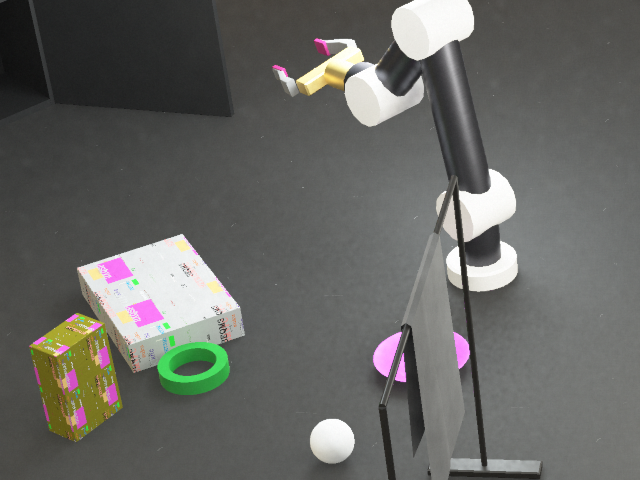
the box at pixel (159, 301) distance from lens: 3.25 meters
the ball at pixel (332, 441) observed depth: 2.87 meters
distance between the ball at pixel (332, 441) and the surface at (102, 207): 0.95 meters
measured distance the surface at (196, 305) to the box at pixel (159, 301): 0.07 meters
